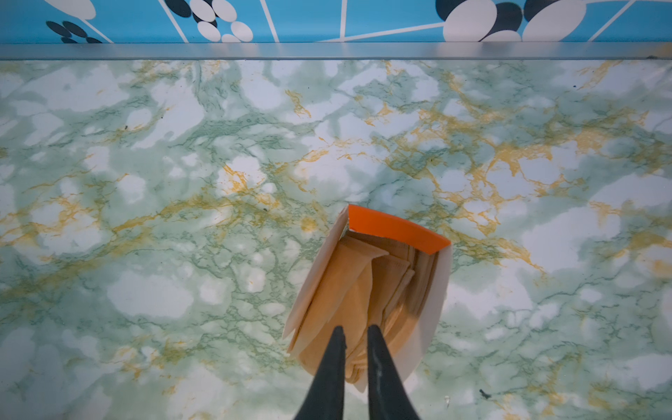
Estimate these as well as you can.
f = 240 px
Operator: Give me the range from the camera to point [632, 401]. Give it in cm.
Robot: around 19.0 centimeters
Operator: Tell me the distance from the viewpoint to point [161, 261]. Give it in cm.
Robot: around 22.8 centimeters
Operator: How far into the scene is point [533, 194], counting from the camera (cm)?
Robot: around 22.6 centimeters
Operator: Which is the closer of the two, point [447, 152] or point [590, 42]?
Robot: point [447, 152]
